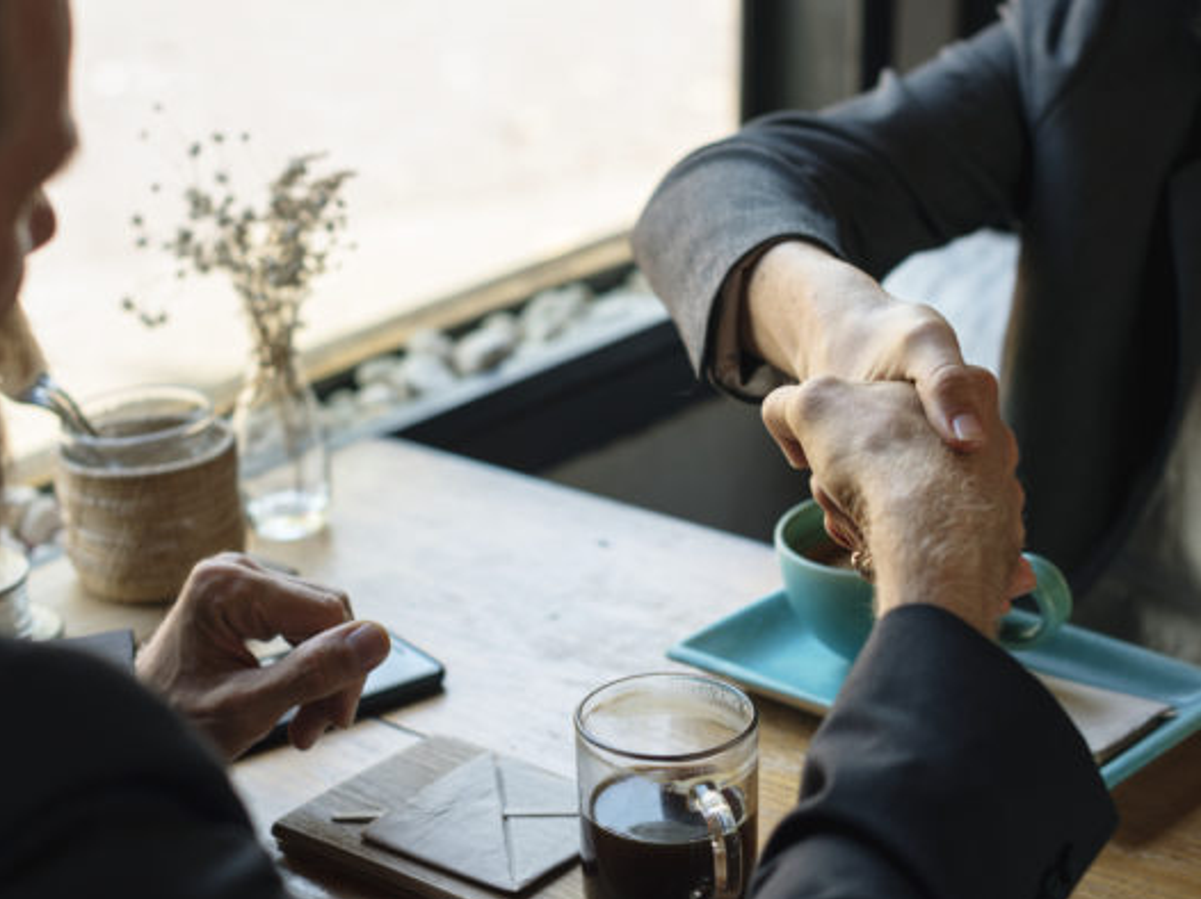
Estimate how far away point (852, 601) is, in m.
1.219
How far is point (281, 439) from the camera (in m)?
1.582
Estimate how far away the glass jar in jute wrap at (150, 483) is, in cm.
141.9
